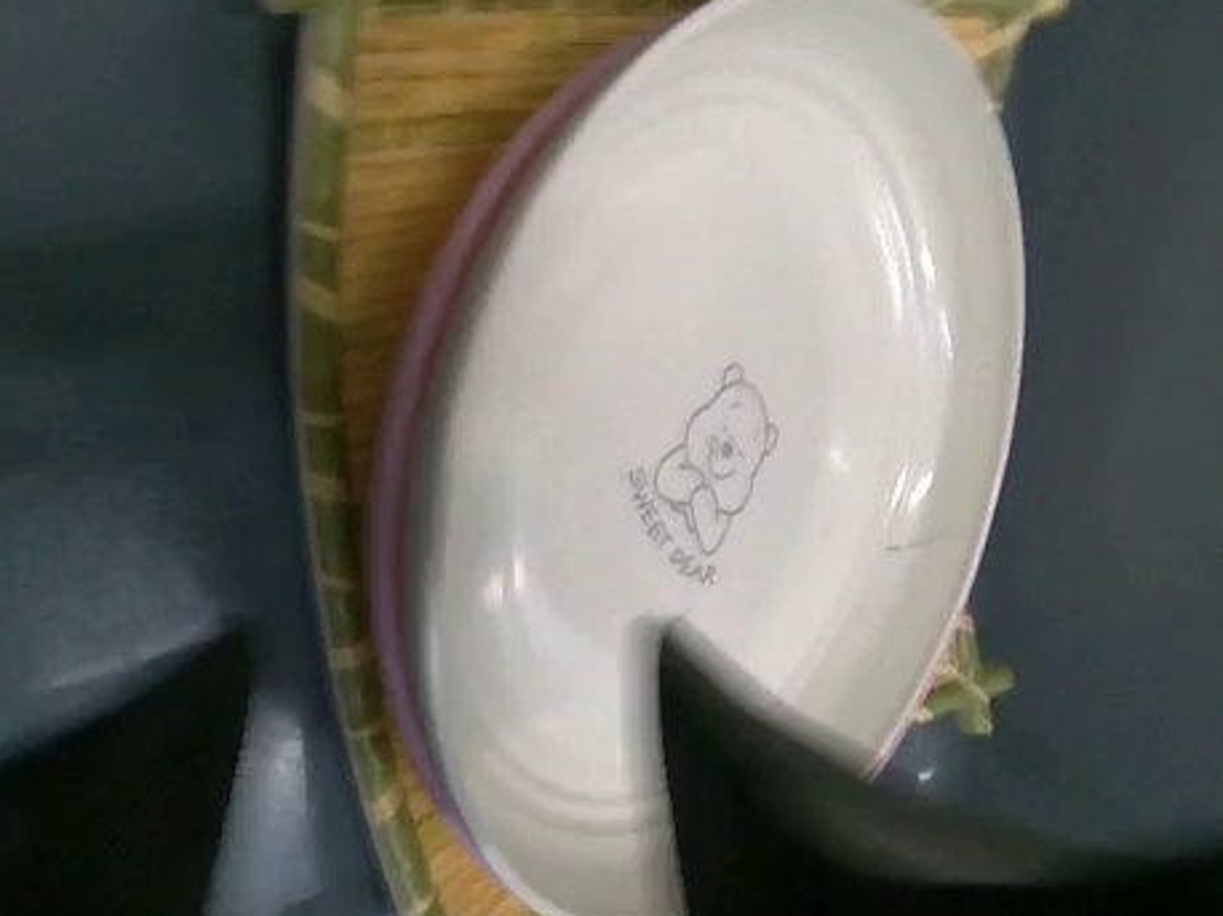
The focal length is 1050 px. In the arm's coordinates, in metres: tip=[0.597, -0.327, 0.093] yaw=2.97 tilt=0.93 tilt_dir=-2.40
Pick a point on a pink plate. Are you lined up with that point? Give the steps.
Pink plate: pixel (393, 490)
Going straight down, the gripper lands at: (247, 548)
Error right in the picture ~ 0.013 m
Error up in the picture ~ 0.014 m
Picture right, in the arm's axes = (cos(yaw), sin(yaw)) = (cos(2.97), sin(2.97)) = (-0.985, 0.171)
Picture up, in the arm's axes = (-sin(yaw), cos(yaw)) = (-0.171, -0.985)
Move = error right * picture right + error up * picture up = 0.013 * (-0.985, 0.171) + 0.014 * (-0.171, -0.985) = (-0.015, -0.012) m
Target = tip + move = (0.597, -0.327) + (-0.015, -0.012) = (0.582, -0.339) m
Distance to move = sqrt((-0.015)**2 + (-0.012)**2) = 0.019 m
Lined up (within 0.02 m)? 0.019 < 0.02, so yes
